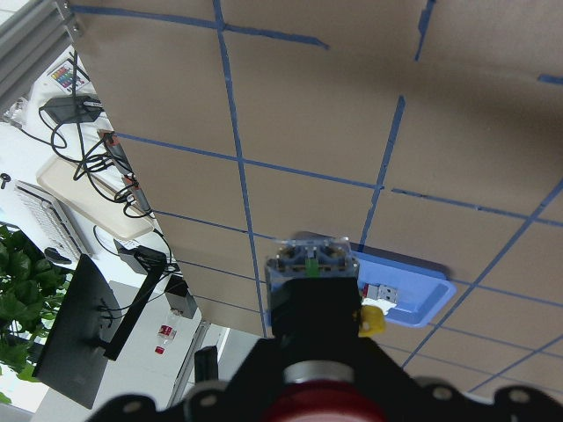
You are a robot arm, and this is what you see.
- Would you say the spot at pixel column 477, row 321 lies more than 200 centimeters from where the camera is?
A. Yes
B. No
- B
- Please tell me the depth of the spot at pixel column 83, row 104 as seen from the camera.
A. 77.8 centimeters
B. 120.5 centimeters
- A
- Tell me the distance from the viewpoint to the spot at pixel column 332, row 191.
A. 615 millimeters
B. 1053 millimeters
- A
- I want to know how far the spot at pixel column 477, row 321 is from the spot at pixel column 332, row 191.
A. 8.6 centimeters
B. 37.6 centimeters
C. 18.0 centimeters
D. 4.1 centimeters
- B
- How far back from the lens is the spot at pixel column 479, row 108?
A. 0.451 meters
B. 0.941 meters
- A
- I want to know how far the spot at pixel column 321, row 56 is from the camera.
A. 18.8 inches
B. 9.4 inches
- A
